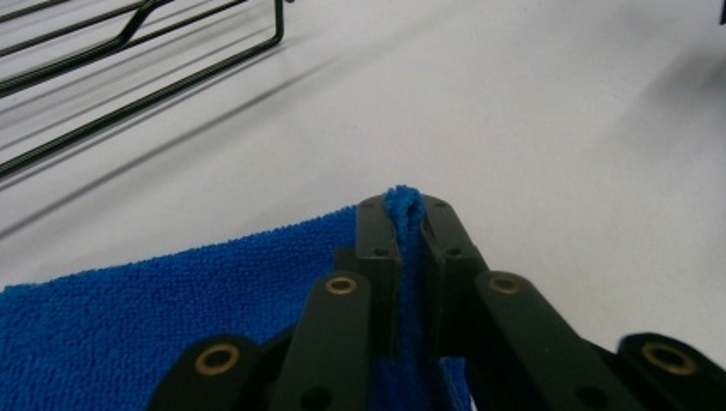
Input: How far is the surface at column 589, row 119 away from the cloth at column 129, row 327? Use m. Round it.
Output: 0.23 m or so.
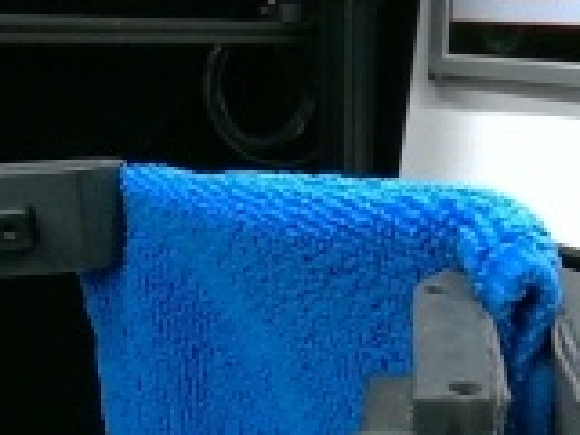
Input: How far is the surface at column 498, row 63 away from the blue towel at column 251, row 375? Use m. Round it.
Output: 1.47 m or so.
